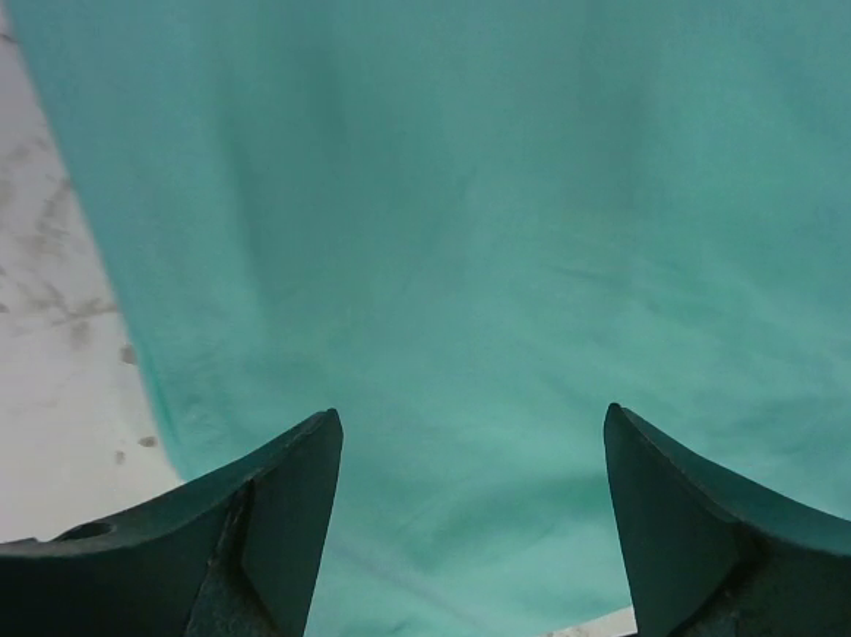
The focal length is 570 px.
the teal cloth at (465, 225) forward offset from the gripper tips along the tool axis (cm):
8
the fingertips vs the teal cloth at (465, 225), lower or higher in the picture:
lower
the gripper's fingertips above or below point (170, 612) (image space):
above
